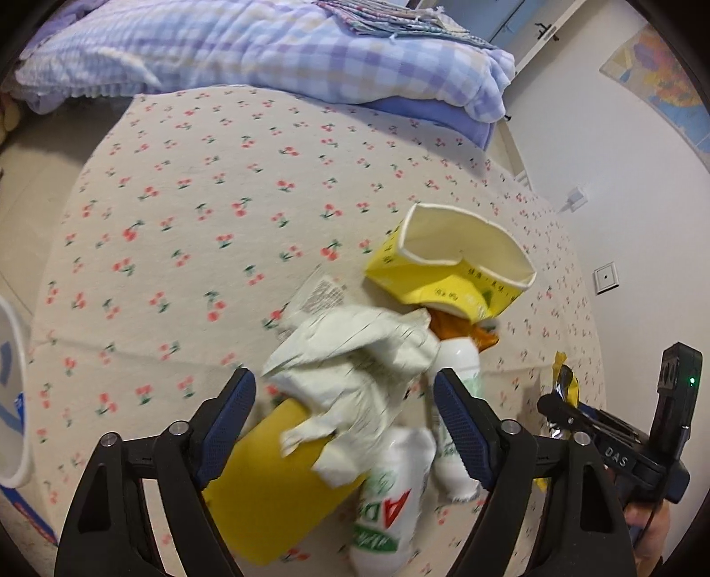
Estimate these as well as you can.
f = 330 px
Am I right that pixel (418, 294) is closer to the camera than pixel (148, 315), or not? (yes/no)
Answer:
No
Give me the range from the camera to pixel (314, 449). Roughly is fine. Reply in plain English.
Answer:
About 12 cm from the camera.
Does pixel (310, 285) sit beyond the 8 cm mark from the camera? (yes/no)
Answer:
Yes
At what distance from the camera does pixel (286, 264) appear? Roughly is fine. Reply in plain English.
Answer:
Roughly 18 cm from the viewpoint.
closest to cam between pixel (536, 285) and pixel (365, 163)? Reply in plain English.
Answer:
The closer one is pixel (365, 163).
